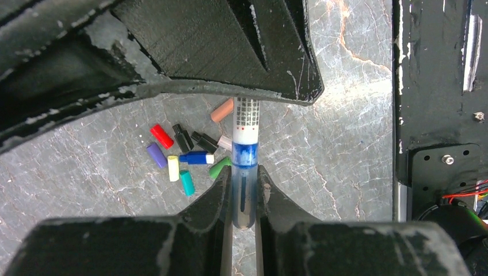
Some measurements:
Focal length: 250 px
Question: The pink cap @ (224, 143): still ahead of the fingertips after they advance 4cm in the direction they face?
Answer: yes

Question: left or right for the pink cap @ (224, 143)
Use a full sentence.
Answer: Horizontally, the pink cap @ (224, 143) is offset from the gripper to the left.

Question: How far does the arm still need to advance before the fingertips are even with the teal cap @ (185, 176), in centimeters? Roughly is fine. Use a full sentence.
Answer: Along where the gripper points, the separation between its tips and the teal cap @ (185, 176) is 8cm.

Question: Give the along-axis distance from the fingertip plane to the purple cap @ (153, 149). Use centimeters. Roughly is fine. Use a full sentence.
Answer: The forward offset of the purple cap @ (153, 149) from the gripper's fingertips along the approach axis is 10cm.

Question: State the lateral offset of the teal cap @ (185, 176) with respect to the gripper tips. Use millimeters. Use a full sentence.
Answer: Laterally, the teal cap @ (185, 176) lies away from the gripper tips by 74mm to the left.

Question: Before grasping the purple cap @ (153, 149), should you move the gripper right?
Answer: no

